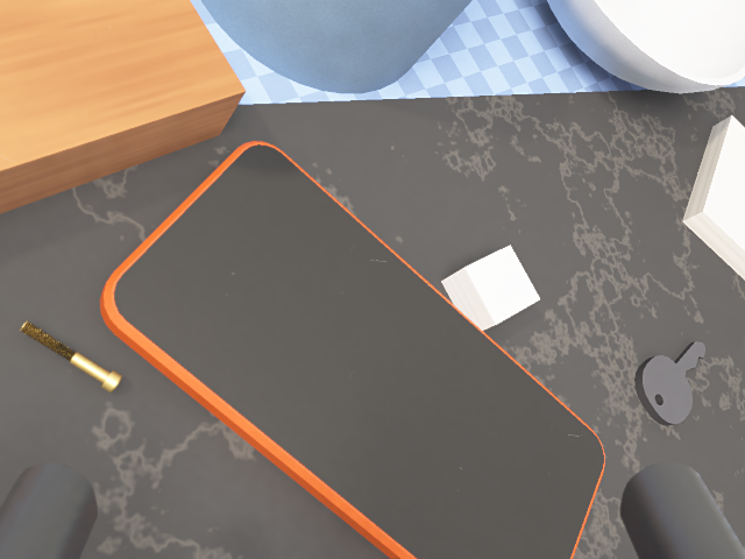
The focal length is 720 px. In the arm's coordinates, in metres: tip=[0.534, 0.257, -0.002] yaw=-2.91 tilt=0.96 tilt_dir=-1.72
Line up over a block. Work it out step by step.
Block: at (22, 104)
Where the gripper would land if lowered vertically: (212, 521)
Offset right in the image: about -0.056 m
Offset up in the image: about 0.083 m
Image right, in the arm's axes = (cos(yaw), sin(yaw)) = (cos(-2.91), sin(-2.91)) = (-0.973, -0.230)
Image up, in the arm's axes = (-sin(yaw), cos(yaw)) = (0.230, -0.973)
Move = offset right * image right + offset up * image up = -0.056 * (-0.973, -0.230) + 0.083 * (0.230, -0.973) = (0.074, -0.068) m
New position = tip + move = (0.534, 0.257) + (0.074, -0.068) = (0.608, 0.189) m
Distance to move = sqrt(0.074^2 + (-0.068)^2) = 0.100 m
Lined up already (within 0.02 m)? 0.100 >= 0.02, so no
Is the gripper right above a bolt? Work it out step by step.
Bolt: at (73, 356)
Where the gripper would land if lowered vertically: (212, 521)
Offset right in the image: about -0.036 m
Offset up in the image: about 0.034 m
Image right, in the arm's axes = (cos(yaw), sin(yaw)) = (cos(-2.91), sin(-2.91)) = (-0.973, -0.230)
Image up, in the arm's axes = (-sin(yaw), cos(yaw)) = (0.230, -0.973)
Move = offset right * image right + offset up * image up = -0.036 * (-0.973, -0.230) + 0.034 * (0.230, -0.973) = (0.043, -0.025) m
New position = tip + move = (0.534, 0.257) + (0.043, -0.025) = (0.577, 0.232) m
Distance to move = sqrt(0.043^2 + (-0.025)^2) = 0.050 m
Lined up (within 0.02 m)? 0.050 >= 0.02, so no
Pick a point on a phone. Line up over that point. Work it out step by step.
Phone: at (353, 370)
Where the gripper would land if lowered vertically: (212, 521)
Offset right in the image: about 0.033 m
Offset up in the image: about 0.039 m
Image right, in the arm's axes = (cos(yaw), sin(yaw)) = (cos(-2.91), sin(-2.91)) = (-0.973, -0.230)
Image up, in the arm's axes = (-sin(yaw), cos(yaw)) = (0.230, -0.973)
Move = offset right * image right + offset up * image up = 0.033 * (-0.973, -0.230) + 0.039 * (0.230, -0.973) = (-0.023, -0.046) m
New position = tip + move = (0.534, 0.257) + (-0.023, -0.046) = (0.511, 0.211) m
Distance to move = sqrt((-0.023)^2 + (-0.046)^2) = 0.051 m
Lined up already (within 0.02 m)? 0.051 >= 0.02, so no
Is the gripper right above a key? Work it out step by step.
Key: at (667, 384)
Where the gripper would land if lowered vertically: (212, 521)
Offset right in the image: about 0.160 m
Offset up in the image: about 0.051 m
Image right, in the arm's axes = (cos(yaw), sin(yaw)) = (cos(-2.91), sin(-2.91)) = (-0.973, -0.230)
Image up, in the arm's axes = (-sin(yaw), cos(yaw)) = (0.230, -0.973)
Move = offset right * image right + offset up * image up = 0.160 * (-0.973, -0.230) + 0.051 * (0.230, -0.973) = (-0.144, -0.086) m
New position = tip + move = (0.534, 0.257) + (-0.144, -0.086) = (0.390, 0.171) m
Distance to move = sqrt((-0.144)^2 + (-0.086)^2) = 0.168 m
Lined up (within 0.02 m)? 0.168 >= 0.02, so no
